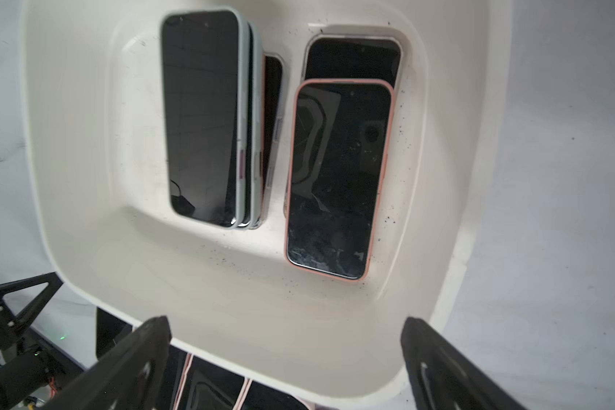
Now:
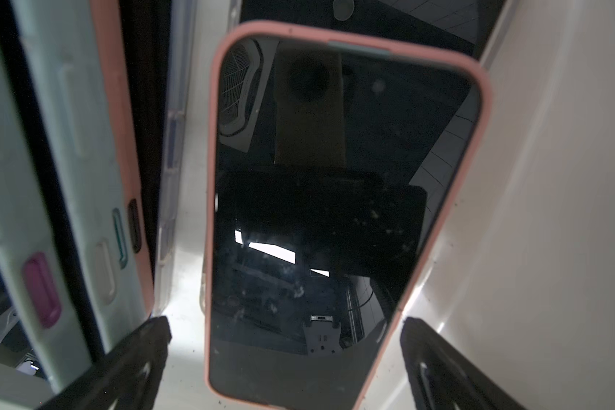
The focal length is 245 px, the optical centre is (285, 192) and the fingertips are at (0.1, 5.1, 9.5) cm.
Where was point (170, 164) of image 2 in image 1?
[275, 139]
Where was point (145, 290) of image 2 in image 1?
[260, 197]
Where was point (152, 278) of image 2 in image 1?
[262, 198]
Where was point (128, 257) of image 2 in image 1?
[258, 176]
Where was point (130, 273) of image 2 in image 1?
[257, 183]
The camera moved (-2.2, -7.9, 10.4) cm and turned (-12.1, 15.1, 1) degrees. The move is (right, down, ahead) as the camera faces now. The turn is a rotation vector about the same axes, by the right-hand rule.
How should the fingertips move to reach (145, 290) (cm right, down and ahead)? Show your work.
Match in image 1: (260, 197)
Lens distortion: small
With the camera's turn undone = (260, 197) rotated by (12.1, -15.1, -1) degrees = (190, 144)
Parallax in y = 144 - 290 = -146 px
Pixels from centre = 144 - 192 = -48 px
Depth = (focal length * move down - pixels from centre * move ahead) / parallax = (245 * (-7.9) - (-48) * 10.4) / (-146) = (-1935.5 - (-499.2)) / (-146) = -1436.3 / (-146) = 9.8 cm
Right of the camera: about -5.6 cm
Down from the camera: about 3.7 cm
Offset = (right, down, depth) - fingertips = (-5.6, 3.7, 9.8) - (0.1, 5.1, 9.5) = (-5.7, -1.4, 0.3) cm
Would closing now pinch that exact spot? no
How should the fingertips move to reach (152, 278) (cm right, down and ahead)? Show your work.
Match in image 1: (262, 198)
Lens distortion: small
With the camera's turn undone = (262, 198) rotated by (12.1, -15.1, -1) degrees = (192, 145)
Parallax in y = 145 - 278 = -133 px
Pixels from centre = 145 - 192 = -47 px
Depth = (focal length * move down - pixels from centre * move ahead) / parallax = (245 * (-7.9) - (-47) * 10.4) / (-133) = (-1935.5 - (-488.8)) / (-133) = -1446.7 / (-133) = 10.9 cm
Right of the camera: about -5.9 cm
Down from the camera: about 3.6 cm
Offset = (right, down, depth) - fingertips = (-5.9, 3.6, 10.9) - (0.1, 5.1, 9.5) = (-6.0, -1.5, 1.4) cm
Would closing now pinch that exact spot? no
